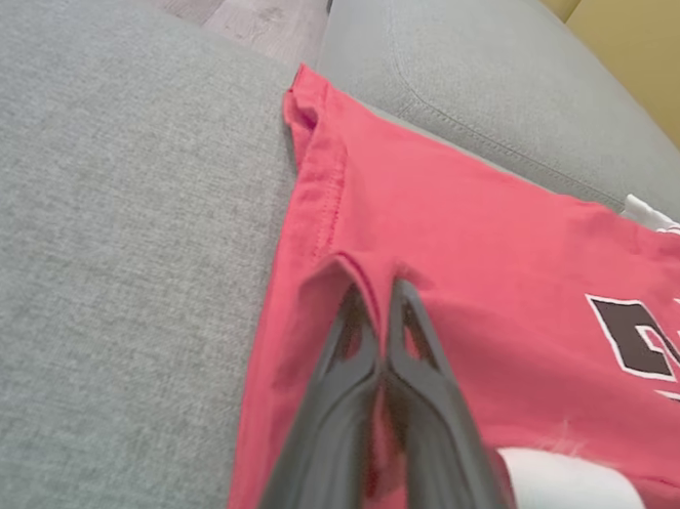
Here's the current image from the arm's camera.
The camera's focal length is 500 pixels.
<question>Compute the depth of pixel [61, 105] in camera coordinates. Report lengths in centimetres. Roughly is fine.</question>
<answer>17 cm</answer>
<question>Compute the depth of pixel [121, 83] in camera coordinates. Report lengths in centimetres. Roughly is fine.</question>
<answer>19 cm</answer>
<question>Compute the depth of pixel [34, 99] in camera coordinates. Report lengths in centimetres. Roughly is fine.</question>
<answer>17 cm</answer>
